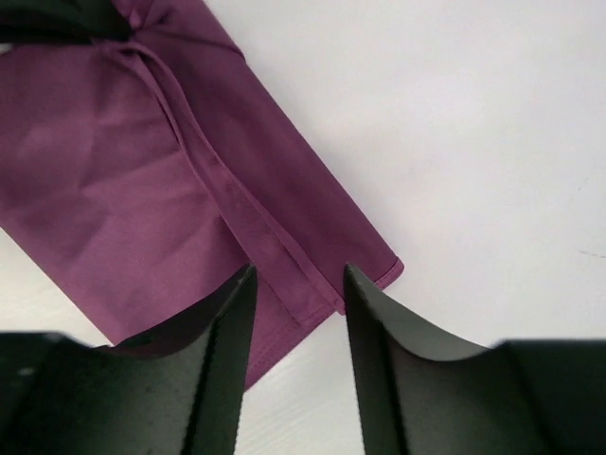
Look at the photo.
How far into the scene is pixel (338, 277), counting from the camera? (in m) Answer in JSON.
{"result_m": 0.253}

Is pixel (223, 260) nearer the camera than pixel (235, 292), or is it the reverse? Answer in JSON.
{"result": "pixel (235, 292)"}

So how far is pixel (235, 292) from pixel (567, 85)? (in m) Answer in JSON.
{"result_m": 0.331}

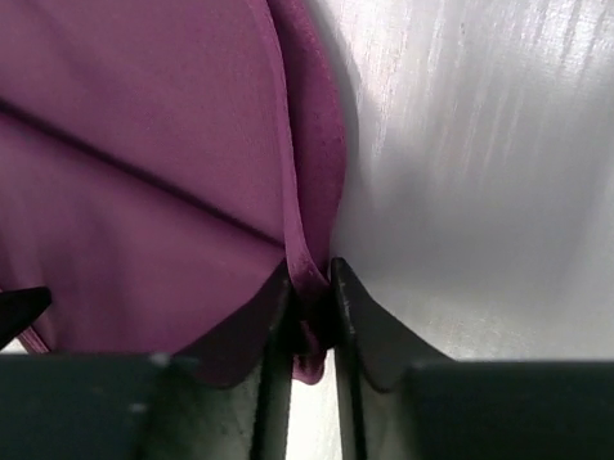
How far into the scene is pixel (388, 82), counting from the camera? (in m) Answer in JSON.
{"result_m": 0.122}

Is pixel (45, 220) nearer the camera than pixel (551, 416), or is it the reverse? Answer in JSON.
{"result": "pixel (551, 416)"}

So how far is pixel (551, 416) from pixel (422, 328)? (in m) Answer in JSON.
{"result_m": 0.116}

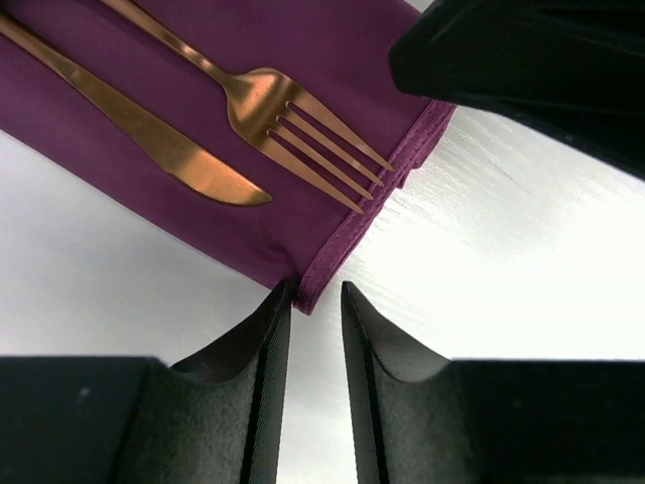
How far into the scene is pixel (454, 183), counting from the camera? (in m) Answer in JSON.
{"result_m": 0.160}

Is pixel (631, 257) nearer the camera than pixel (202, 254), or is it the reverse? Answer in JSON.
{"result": "pixel (202, 254)"}

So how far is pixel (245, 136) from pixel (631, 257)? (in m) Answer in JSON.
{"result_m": 0.177}

